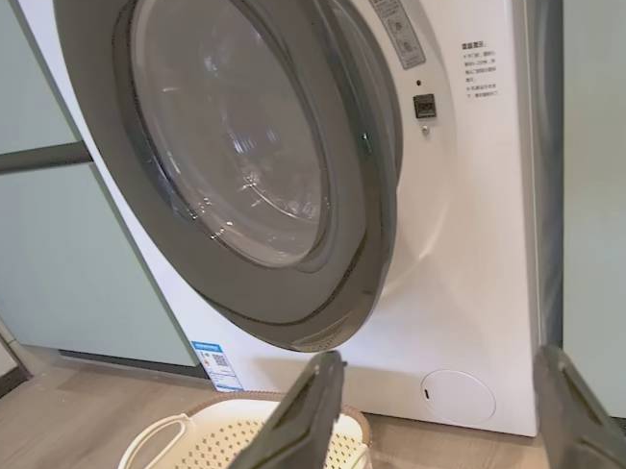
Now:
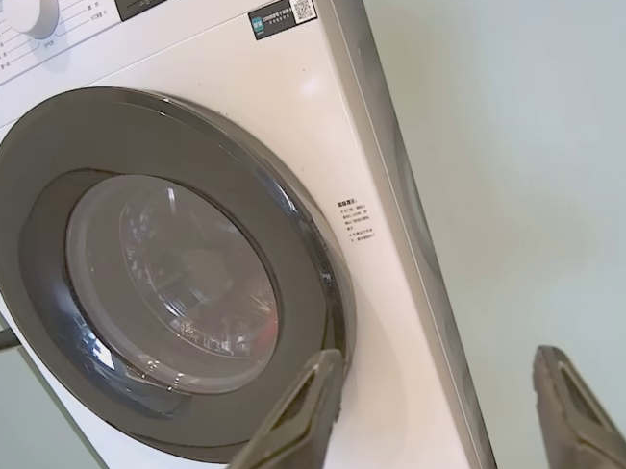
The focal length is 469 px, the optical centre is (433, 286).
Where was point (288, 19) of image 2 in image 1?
out of view
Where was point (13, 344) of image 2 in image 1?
[86, 160]
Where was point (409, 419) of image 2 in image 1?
[480, 316]
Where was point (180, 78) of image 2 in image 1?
out of view
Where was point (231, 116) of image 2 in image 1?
out of view
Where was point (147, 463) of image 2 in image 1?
[205, 307]
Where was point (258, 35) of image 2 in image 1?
out of view
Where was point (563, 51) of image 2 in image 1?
out of view
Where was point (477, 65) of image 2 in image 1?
out of view
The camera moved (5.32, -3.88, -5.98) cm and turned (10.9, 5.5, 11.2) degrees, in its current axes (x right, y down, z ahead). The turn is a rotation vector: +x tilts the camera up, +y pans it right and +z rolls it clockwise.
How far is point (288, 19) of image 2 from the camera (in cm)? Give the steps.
Match in image 1: out of view, so can't triangulate
Depth ≈ 44.9 cm
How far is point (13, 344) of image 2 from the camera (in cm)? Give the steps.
Match in image 1: (86, 160)
Lens distortion: too large to triangulate
Depth ≈ 69.0 cm
